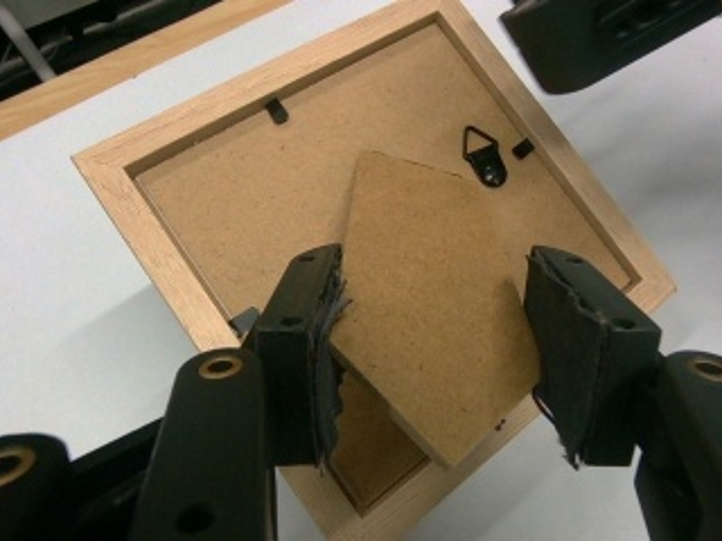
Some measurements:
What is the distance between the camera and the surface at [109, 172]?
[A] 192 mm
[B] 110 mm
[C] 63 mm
B
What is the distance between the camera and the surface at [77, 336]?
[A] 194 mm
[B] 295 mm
A
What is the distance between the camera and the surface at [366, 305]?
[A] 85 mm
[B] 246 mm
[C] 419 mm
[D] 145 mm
A
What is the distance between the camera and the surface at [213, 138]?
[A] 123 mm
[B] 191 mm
A
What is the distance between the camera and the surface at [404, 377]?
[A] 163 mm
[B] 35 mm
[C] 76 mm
C
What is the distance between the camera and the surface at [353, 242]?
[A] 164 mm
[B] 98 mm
B
